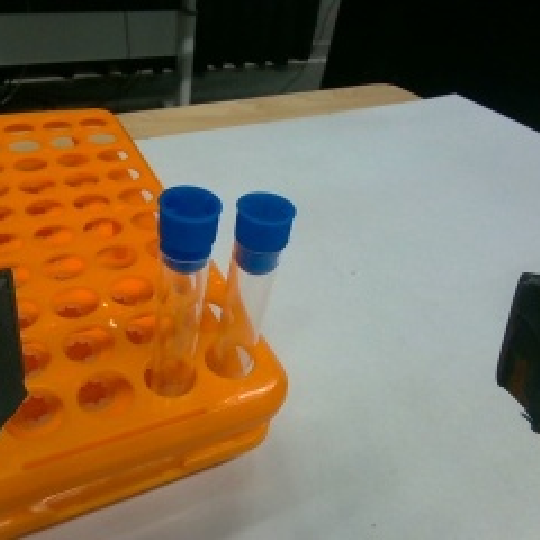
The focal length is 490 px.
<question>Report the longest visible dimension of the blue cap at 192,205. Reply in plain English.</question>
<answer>Measured end to end, the blue cap at 192,205 is approximately 0.022 m.</answer>
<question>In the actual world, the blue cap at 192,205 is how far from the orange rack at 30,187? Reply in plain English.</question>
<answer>The Euclidean distance from the blue cap at 192,205 to the orange rack at 30,187 measures 0.155 m.</answer>
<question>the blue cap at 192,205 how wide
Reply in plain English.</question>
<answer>To fit around the blue cap at 192,205, the fingers should spread 0.014 m.</answer>
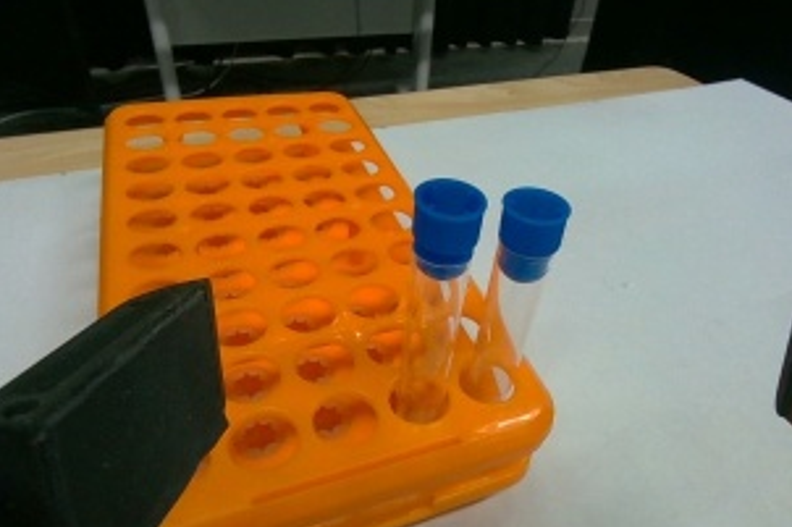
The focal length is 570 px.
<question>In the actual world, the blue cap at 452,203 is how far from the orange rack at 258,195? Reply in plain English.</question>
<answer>The Euclidean distance from the blue cap at 452,203 to the orange rack at 258,195 measures 0.141 m.</answer>
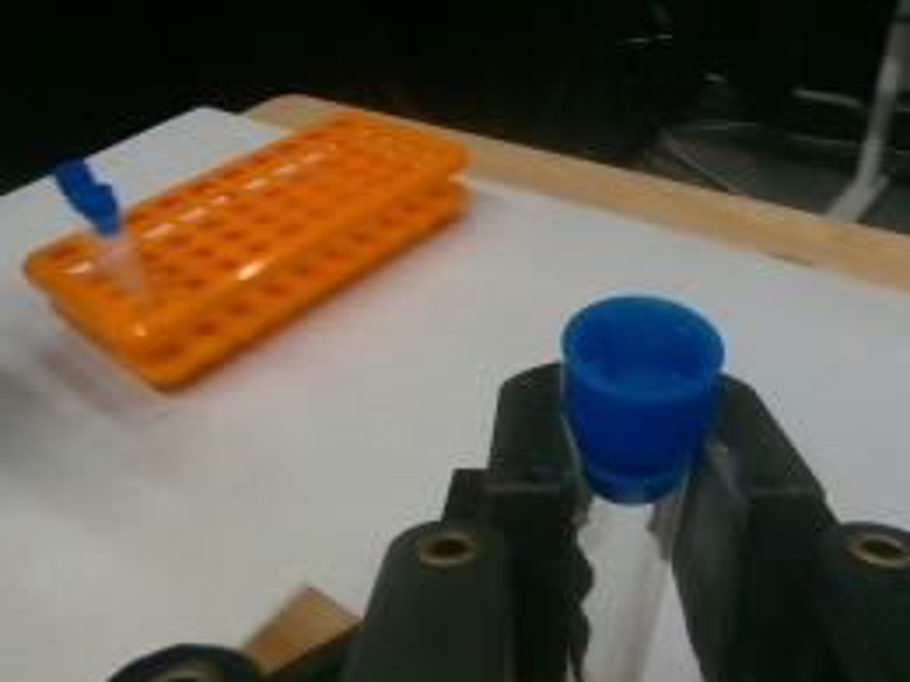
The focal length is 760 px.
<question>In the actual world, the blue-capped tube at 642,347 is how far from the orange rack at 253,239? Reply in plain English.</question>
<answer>The Euclidean distance from the blue-capped tube at 642,347 to the orange rack at 253,239 measures 0.384 m.</answer>
